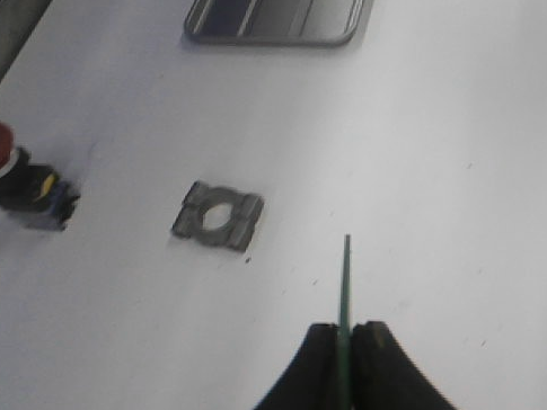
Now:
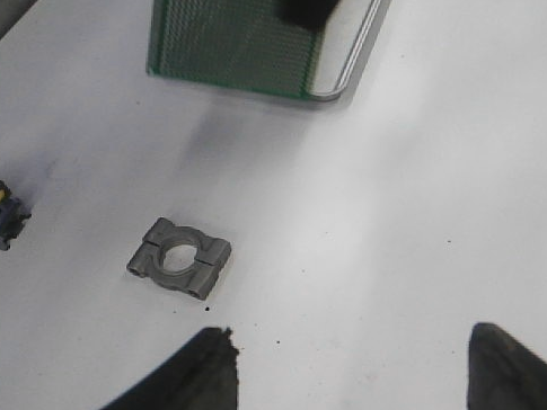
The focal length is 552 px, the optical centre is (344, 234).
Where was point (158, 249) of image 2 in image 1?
[197, 211]
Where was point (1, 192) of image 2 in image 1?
[51, 176]
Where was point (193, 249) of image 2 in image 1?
[228, 207]
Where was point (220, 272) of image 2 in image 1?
[255, 224]
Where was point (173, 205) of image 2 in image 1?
[205, 167]
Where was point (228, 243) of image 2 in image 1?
[259, 198]
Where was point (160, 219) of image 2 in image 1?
[196, 182]
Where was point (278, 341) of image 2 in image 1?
[314, 282]
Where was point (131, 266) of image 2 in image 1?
[175, 230]
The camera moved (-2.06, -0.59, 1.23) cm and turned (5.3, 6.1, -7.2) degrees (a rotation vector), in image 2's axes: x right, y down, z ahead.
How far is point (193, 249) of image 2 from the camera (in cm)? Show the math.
Same point in image 1: (228, 207)
Lens distortion: small
Without the rotation = (228, 207) rotated by (-5.3, -6.1, 7.2) degrees = (167, 239)
Shift in x = 167 − 193 = -26 px
Pixels from centre = 167 − 344 = -177 px
Depth = (focal length × move right − pixels from centre × move ahead) ÷ shift = (552 × (-2.06) − (-177) × 1.23) ÷ (-26) = (-1137.12 − (-217.71)) ÷ (-26) = -919.41 ÷ (-26) = 35.4 cm
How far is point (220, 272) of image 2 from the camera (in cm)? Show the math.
Same point in image 1: (255, 224)
Lens distortion: small
Without the rotation = (255, 224) rotated by (-5.3, -6.1, 7.2) degrees = (192, 260)
Shift in x = 192 − 220 = -28 px
Pixels from centre = 192 − 344 = -152 px
Depth = (focal length × move right − pixels from centre × move ahead) ÷ shift = (552 × (-2.06) − (-152) × 1.23) ÷ (-28) = (-1137.12 − (-186.96)) ÷ (-28) = -950.16 ÷ (-28) = 33.9 cm
